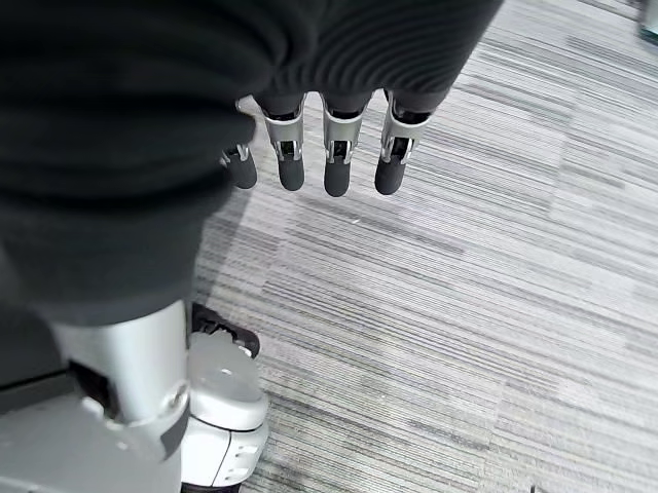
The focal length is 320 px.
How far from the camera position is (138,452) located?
0.11 metres

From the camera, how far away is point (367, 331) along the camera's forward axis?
57.1 cm

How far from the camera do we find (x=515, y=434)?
0.54m

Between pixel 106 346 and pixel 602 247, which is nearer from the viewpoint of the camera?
pixel 106 346

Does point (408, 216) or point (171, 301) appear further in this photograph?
point (408, 216)

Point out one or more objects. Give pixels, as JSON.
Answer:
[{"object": "floor", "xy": [494, 308]}]

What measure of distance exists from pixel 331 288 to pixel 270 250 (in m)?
0.13

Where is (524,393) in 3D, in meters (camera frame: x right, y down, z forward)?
(0.359, 0.223, 0.551)

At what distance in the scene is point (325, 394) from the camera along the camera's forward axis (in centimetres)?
55.5

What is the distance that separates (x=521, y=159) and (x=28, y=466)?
758mm

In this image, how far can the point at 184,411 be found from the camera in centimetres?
12.2

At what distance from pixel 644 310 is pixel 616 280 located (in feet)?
0.23

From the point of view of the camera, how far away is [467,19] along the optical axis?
0.234 feet

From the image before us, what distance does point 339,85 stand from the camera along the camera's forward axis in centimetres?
8.6

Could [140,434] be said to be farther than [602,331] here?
No

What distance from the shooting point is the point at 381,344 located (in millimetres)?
567

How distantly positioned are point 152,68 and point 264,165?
59.9 cm

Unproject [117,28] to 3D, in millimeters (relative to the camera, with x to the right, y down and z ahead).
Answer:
(-26, -31, 43)
